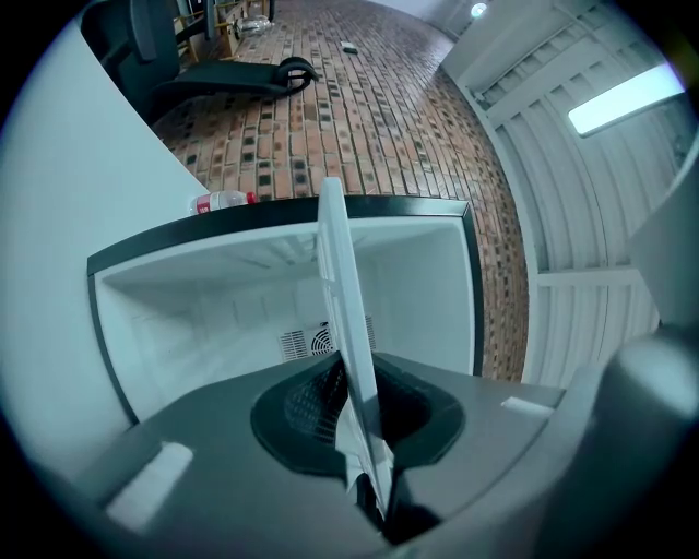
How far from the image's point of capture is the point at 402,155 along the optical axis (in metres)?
0.583

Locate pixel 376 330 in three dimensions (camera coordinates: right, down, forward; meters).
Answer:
(0.055, 0.119, 0.341)

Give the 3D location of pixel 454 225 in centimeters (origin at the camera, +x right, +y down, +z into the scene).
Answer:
(11.3, -5.4, 15.6)

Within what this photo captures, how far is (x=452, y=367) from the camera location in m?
0.184

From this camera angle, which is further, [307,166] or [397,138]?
[397,138]

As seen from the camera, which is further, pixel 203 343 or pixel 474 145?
pixel 474 145

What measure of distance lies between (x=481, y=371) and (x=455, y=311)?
0.317 feet

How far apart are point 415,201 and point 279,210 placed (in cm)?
11.7

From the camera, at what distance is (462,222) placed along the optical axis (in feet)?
0.514

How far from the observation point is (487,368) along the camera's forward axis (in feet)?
2.260

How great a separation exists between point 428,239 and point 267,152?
595 millimetres

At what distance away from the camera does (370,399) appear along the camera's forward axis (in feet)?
0.239

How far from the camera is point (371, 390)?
7.3 cm

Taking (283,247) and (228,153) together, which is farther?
(228,153)

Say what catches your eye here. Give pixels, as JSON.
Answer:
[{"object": "shelf", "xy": [343, 326]}]

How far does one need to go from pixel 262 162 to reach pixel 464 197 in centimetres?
88.3

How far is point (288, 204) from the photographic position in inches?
4.30

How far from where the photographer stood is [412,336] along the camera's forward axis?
0.265 m
